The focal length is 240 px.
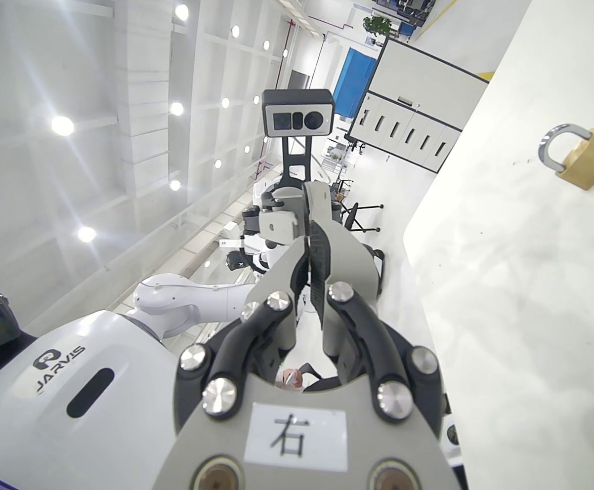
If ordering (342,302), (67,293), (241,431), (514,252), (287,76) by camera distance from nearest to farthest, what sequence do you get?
1. (241,431)
2. (342,302)
3. (514,252)
4. (67,293)
5. (287,76)

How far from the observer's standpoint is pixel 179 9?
2742 millimetres

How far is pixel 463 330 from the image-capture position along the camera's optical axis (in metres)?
0.291

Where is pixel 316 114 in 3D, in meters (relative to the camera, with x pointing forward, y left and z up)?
(0.216, -0.020, 0.124)

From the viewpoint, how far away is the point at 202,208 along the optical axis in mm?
5171

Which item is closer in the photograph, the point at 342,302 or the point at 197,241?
the point at 342,302

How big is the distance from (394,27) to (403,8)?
1.427 feet

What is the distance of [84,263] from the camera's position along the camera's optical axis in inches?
125.20

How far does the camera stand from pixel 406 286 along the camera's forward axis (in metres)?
2.076

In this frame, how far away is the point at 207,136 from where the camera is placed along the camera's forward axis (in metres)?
4.405

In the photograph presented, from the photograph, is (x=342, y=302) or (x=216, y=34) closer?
(x=342, y=302)

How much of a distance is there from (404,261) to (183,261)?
14.423 ft

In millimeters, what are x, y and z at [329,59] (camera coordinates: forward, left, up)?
(5178, -791, 4348)

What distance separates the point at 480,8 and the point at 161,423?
4014 mm

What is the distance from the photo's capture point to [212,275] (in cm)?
524.7

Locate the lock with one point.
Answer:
(580,158)

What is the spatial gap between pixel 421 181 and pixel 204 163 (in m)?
4.006

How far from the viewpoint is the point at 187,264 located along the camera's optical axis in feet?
16.313
